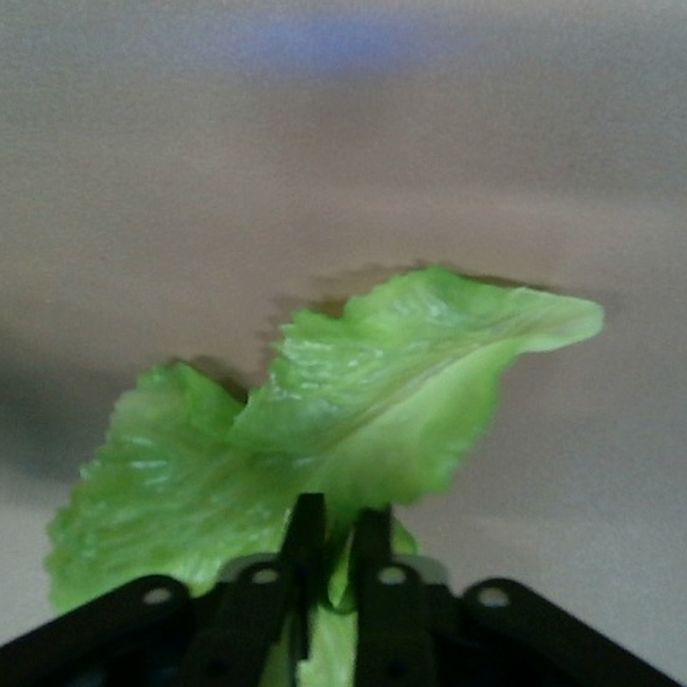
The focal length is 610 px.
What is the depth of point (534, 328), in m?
0.143
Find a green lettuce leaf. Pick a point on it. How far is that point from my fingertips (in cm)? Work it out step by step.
Where the fingertips would meet: pixel (346, 533), depth ≈ 16.4 cm
Green lettuce leaf: pixel (374, 404), depth ≈ 14.8 cm
Forward = object depth - fingertip depth = 14.8 - 16.4 = -1.6 cm
Right of the fingertips ≈ 0.8 cm
Down from the fingertips ≈ -3.7 cm
Straight-line distance = √(forward² + right² + down²) = √((-1.6)² + 0.8² + (-3.7)²) = 4.1 cm
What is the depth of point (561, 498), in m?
0.175
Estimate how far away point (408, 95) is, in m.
0.122
